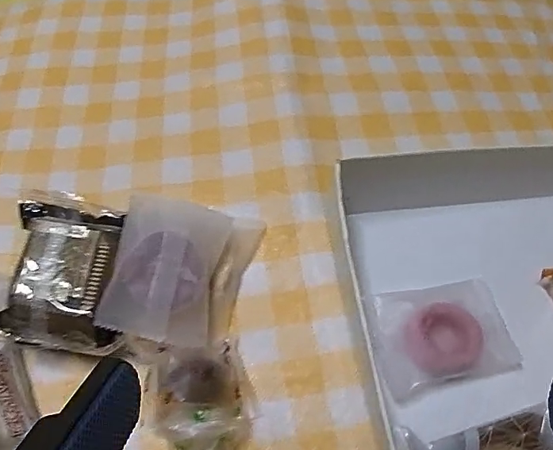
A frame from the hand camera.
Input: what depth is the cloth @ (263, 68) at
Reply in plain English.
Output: It's about 14.2 inches away.
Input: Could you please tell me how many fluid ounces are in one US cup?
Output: 8 US fluid ounces
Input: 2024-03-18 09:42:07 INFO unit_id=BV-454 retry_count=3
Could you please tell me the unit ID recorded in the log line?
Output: The unit ID recorded in the log line is BV-454.
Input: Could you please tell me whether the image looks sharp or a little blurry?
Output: The image looks a little blurry, with fine details on the packages hard to make out.
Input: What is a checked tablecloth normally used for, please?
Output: Covering and protecting a table
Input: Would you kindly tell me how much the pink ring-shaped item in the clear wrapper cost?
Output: I'm sorry, but the price can't be determined from the photo.
